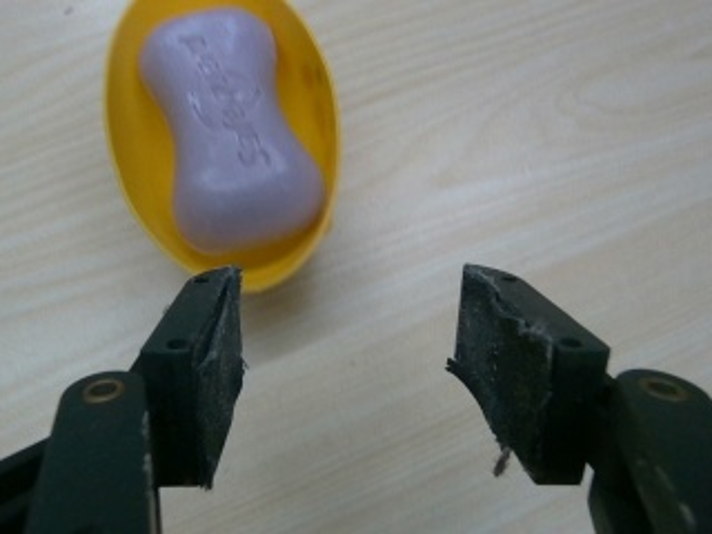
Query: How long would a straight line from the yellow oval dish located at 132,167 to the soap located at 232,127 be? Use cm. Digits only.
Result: 3.5
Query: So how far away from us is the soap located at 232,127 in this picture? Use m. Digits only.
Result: 0.149
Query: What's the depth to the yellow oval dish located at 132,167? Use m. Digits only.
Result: 0.149
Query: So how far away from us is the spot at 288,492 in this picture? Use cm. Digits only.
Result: 17.1
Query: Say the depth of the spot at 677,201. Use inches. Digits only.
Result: 9.3
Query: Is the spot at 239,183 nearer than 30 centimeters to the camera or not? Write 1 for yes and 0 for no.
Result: 1
